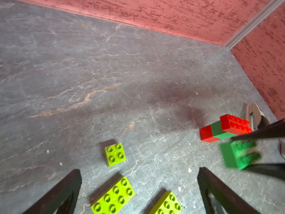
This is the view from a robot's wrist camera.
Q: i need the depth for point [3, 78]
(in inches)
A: About 8 inches.
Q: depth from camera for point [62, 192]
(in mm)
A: About 71 millimeters.
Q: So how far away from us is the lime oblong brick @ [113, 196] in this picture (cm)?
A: About 19 centimeters.
